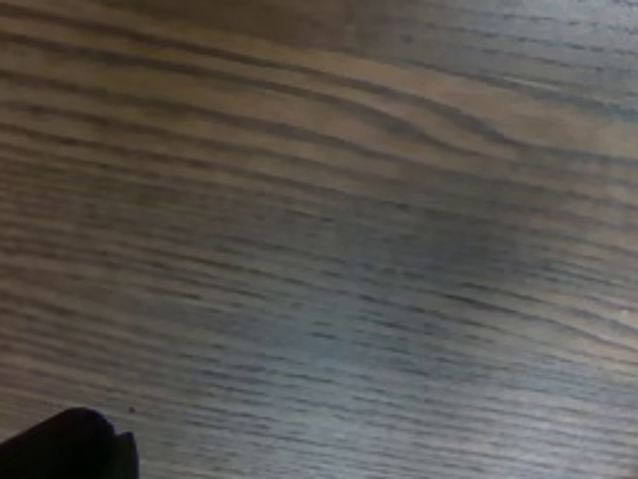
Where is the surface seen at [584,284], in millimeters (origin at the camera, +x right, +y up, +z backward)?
(67, -12, -198)

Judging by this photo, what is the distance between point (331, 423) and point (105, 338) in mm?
62

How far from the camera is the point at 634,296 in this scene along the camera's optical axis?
19.7cm

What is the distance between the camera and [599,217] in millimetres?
191

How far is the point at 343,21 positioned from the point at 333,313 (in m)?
0.07

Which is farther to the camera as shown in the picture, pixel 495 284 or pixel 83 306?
pixel 83 306

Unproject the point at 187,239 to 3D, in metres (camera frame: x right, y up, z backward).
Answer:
(-0.031, 0.000, -0.211)

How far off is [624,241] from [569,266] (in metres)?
0.01

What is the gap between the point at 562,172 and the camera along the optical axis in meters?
0.19

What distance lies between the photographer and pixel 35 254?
0.720 feet

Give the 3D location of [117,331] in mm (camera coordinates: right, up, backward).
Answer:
(-49, -23, -224)

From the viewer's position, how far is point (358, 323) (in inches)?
8.36

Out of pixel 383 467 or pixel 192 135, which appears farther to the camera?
pixel 383 467

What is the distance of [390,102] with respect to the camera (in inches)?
7.46

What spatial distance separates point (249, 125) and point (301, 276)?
0.04 meters

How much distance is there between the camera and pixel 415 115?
0.19 meters

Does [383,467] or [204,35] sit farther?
[383,467]

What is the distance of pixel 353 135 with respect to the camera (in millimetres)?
194

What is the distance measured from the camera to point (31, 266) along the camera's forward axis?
221 mm

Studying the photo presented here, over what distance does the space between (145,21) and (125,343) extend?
8.3 cm

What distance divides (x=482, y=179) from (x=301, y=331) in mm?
62
